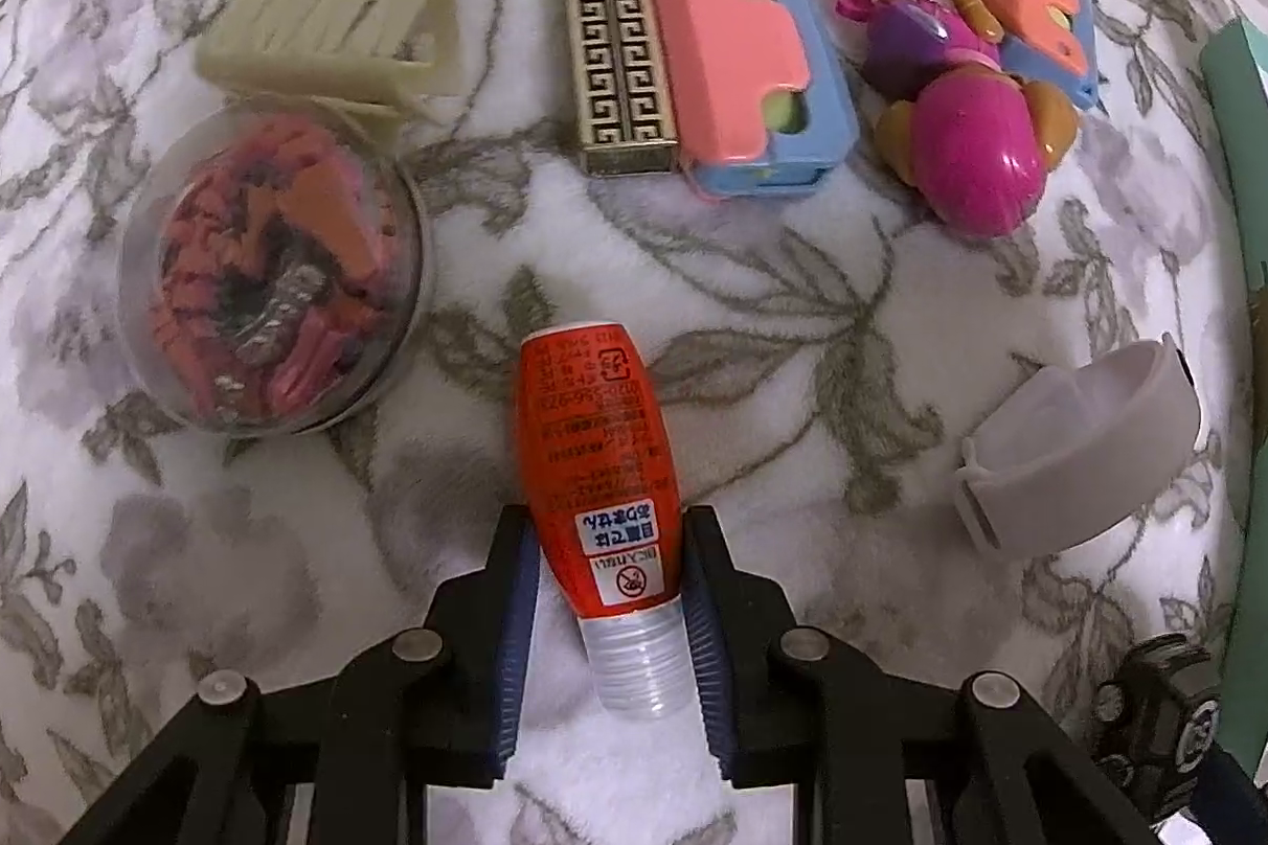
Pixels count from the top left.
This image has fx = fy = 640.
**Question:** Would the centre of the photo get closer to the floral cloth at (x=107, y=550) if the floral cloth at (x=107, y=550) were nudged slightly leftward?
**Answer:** No.

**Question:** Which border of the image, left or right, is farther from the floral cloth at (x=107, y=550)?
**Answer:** Right.

